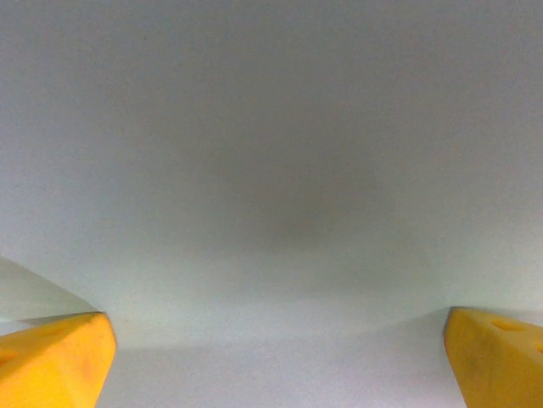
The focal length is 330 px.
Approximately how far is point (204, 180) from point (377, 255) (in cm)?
4.5

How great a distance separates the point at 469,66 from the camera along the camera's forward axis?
63mm

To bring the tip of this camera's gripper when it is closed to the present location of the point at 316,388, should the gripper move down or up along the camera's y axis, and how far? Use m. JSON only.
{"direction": "down", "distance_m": 0.024}

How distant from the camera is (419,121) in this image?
0.221 feet

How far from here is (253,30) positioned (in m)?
0.059

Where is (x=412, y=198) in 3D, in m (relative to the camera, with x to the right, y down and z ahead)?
(0.032, -0.001, 0.075)

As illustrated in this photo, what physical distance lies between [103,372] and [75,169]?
0.057 meters

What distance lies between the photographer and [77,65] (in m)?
0.062

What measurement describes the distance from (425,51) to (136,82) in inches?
2.15

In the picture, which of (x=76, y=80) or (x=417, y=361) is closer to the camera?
(x=76, y=80)

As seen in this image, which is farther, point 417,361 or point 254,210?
point 417,361

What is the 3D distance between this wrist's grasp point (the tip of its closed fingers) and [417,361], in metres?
0.045

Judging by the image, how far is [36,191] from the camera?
0.239 ft

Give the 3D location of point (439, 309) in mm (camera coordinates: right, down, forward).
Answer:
(46, 29, 91)

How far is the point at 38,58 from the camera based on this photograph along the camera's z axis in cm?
6.1

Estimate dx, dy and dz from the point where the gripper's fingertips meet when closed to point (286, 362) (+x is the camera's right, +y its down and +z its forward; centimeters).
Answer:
(0.3, 1.3, 0.6)

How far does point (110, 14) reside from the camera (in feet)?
0.190

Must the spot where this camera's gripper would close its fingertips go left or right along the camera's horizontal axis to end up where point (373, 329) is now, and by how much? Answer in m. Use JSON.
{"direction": "right", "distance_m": 0.027}

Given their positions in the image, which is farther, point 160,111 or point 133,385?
point 133,385

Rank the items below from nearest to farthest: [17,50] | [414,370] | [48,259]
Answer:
[17,50]
[48,259]
[414,370]

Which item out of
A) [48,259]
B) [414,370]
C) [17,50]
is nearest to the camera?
[17,50]

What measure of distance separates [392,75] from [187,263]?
0.203 feet

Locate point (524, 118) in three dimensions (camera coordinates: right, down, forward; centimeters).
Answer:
(5.2, -1.7, 6.7)

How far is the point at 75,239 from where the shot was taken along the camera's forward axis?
0.258 ft

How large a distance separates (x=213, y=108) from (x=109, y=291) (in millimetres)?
55

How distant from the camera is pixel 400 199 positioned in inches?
2.96
